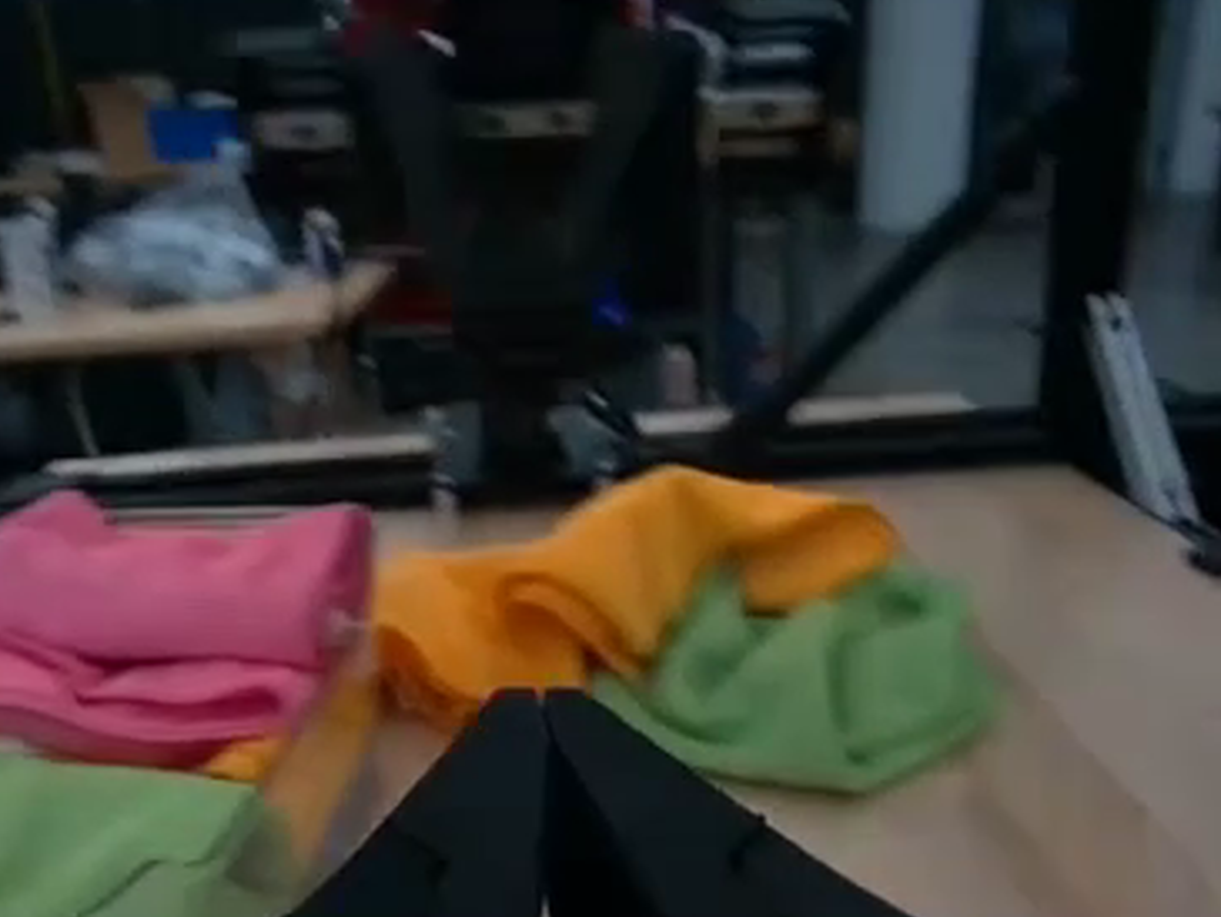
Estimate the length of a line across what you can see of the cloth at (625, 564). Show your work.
True size ~ 7.3 cm
Opposite edges: (602, 496), (655, 651)
Apparent size = sqrt((655 - 602)**2 + (651 - 496)**2) = 164 px
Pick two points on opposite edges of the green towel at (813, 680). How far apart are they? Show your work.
True size ~ 16.3 cm
Opposite edges: (597, 684), (988, 677)
Apparent size = sqrt((988 - 597)**2 + (684 - 677)**2) = 391 px
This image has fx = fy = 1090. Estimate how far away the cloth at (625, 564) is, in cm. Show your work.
Distance from the camera = focal length * true size / apparent size = 1090 * 7.3 / 164 = 48.5 cm
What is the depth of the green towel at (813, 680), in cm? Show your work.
Distance from the camera = focal length * true size / apparent size = 1090 * 16.3 / 391 = 45.4 cm
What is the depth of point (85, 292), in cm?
241.8
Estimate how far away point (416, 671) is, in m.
0.479
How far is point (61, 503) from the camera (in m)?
0.425
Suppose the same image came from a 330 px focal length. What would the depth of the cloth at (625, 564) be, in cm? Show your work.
Distance from the camera = focal length * true size / apparent size = 330 * 7.3 / 164 = 14.7 cm
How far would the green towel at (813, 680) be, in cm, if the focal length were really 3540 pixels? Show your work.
Distance from the camera = focal length * true size / apparent size = 3540 * 16.3 / 391 = 147.6 cm
